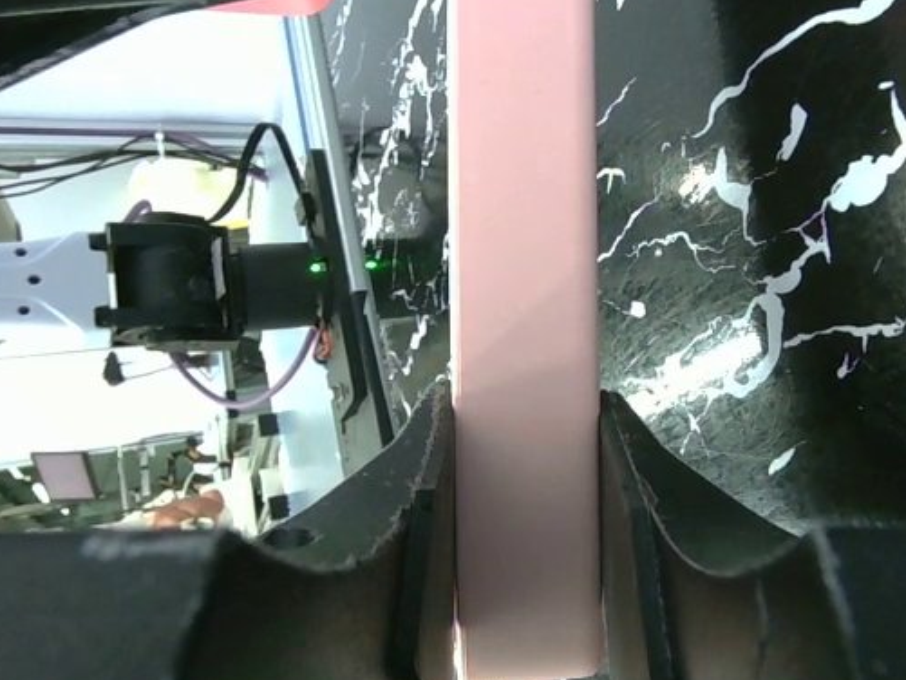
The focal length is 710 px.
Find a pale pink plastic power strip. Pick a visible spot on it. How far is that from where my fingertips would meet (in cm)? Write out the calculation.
Where the fingertips would meet: at (535, 400), depth ≈ 14.9 cm
Pale pink plastic power strip: at (523, 160), depth ≈ 12.6 cm
Ahead = object depth - fingertip depth = 12.6 - 14.9 = -2.3 cm
Right of the fingertips ≈ -0.2 cm
Down from the fingertips ≈ -4.6 cm
Straight-line distance = sqrt(ahead^2 + right^2 + down^2) = sqrt((-2.3)^2 + (-0.2)^2 + (-4.6)^2) = 5.1 cm
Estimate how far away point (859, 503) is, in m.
0.136
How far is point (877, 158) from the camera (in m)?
0.127
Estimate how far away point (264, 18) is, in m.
0.685
